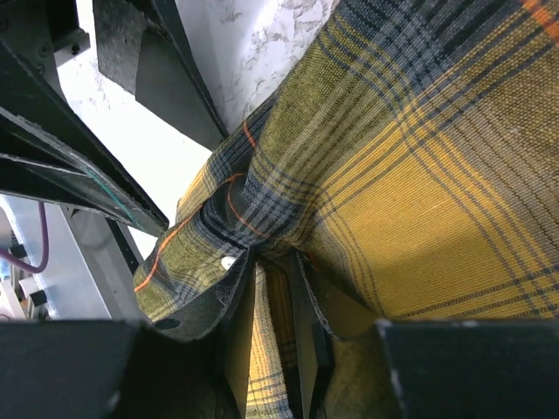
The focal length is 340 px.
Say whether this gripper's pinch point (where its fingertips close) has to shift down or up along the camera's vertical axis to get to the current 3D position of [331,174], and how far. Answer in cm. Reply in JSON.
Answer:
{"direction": "up", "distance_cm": 3.2}

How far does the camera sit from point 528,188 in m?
0.072

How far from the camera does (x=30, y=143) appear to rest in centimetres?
11.8

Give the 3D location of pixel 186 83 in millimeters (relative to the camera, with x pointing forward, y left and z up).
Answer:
(152, 41, 57)

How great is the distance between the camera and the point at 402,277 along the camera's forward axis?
9.6cm

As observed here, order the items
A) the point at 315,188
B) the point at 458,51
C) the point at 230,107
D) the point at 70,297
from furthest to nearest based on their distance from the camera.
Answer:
1. the point at 70,297
2. the point at 230,107
3. the point at 315,188
4. the point at 458,51

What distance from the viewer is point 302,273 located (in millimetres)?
112

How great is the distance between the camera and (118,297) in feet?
1.211

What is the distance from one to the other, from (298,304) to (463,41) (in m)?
0.085

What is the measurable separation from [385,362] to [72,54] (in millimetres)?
189

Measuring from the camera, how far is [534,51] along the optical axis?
0.065 metres

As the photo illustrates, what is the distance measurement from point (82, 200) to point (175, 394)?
114 millimetres

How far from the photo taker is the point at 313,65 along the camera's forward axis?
0.283 ft

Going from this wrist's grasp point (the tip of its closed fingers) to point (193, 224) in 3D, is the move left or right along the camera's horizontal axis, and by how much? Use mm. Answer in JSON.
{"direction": "left", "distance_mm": 35}

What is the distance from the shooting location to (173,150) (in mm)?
215

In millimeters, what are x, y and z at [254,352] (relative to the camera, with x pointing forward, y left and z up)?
(141, 10, -59)

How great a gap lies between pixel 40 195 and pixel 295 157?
4.21 inches

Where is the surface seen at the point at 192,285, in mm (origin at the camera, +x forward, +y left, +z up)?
(178, 44, -39)

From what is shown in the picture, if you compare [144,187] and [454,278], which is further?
[144,187]

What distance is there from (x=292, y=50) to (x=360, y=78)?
6.0 centimetres

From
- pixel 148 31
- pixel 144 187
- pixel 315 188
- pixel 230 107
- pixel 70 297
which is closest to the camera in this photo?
pixel 315 188

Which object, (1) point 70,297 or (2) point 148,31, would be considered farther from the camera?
(1) point 70,297

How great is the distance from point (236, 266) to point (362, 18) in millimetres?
84

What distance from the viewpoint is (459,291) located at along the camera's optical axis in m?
0.086

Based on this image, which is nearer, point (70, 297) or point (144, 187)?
point (144, 187)

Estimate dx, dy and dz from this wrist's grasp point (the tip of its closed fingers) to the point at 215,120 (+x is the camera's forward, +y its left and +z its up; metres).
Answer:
(0.014, 0.028, 0.064)

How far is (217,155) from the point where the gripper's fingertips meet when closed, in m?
0.053
